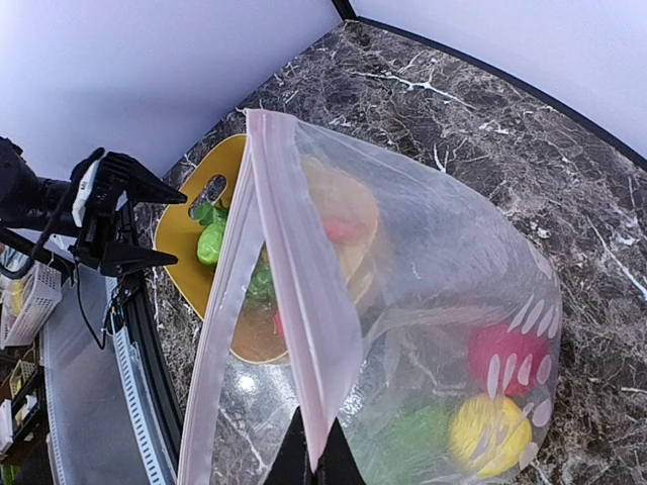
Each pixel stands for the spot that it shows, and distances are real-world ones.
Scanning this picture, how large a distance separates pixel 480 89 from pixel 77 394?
0.983 m

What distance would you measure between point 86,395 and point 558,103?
1.008 m

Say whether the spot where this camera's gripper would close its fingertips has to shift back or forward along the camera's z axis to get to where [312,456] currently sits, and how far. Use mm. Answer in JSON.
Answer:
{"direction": "back", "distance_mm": 27}

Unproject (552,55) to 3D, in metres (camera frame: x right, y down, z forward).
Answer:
(0.322, -0.254, 0.343)

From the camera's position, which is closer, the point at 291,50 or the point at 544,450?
the point at 544,450

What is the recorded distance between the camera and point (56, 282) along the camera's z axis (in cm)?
82.0

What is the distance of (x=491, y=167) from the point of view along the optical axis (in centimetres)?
39.5

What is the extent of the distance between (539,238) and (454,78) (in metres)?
0.302

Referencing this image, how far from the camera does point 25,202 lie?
0.232 m

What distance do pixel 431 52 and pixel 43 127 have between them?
0.810 metres

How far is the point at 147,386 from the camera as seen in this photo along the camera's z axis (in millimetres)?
506

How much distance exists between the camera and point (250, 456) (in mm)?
375

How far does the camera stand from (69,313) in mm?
747

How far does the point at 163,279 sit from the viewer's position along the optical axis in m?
0.598

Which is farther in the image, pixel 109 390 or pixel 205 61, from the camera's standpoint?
pixel 205 61

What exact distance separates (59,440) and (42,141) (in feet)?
2.281

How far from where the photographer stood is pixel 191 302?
43.1cm

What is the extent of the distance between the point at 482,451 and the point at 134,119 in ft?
2.755

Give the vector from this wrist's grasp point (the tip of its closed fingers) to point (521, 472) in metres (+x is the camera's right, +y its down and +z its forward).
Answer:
(0.200, 0.170, 0.149)

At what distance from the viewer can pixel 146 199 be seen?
1.157 feet

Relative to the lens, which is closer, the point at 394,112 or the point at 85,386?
the point at 394,112

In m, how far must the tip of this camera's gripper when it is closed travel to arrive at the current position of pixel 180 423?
0.460

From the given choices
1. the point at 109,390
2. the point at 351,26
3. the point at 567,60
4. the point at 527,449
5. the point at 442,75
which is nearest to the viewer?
the point at 527,449

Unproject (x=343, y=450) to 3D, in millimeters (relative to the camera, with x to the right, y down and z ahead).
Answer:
(7, 47, 68)

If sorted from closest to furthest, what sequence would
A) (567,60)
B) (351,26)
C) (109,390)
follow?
(567,60) < (109,390) < (351,26)

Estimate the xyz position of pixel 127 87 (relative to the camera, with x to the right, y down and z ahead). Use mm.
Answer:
(-404, -338, 625)

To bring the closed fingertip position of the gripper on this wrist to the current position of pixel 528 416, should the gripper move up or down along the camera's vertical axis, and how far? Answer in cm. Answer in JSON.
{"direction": "down", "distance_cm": 9.6}
